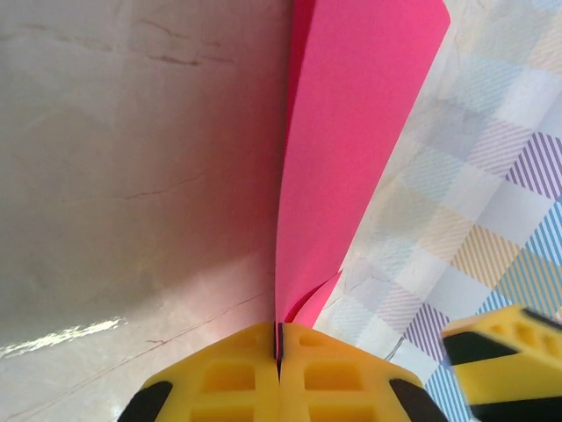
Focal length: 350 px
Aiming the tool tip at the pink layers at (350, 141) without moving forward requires 26 mm right and 41 mm up.
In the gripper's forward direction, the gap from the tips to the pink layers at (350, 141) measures 52 mm.
